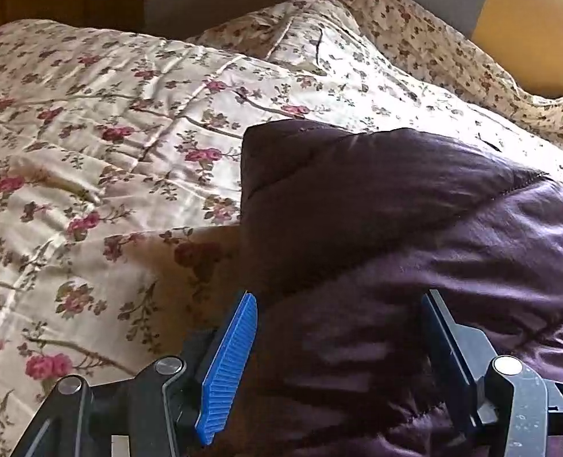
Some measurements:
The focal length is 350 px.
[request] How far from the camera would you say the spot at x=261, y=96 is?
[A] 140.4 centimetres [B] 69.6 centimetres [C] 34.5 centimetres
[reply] C
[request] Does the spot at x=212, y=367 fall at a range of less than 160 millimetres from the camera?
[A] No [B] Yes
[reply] B
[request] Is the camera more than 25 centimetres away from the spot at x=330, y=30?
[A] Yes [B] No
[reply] A
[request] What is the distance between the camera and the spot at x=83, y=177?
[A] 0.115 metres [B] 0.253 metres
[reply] B
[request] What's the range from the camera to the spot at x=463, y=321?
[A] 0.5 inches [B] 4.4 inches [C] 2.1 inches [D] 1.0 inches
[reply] B
